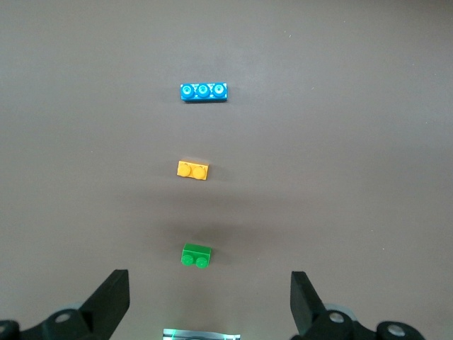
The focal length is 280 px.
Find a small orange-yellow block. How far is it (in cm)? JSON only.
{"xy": [187, 169], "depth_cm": 57.4}
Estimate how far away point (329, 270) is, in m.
0.66
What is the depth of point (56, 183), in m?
0.62
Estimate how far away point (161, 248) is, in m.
0.65
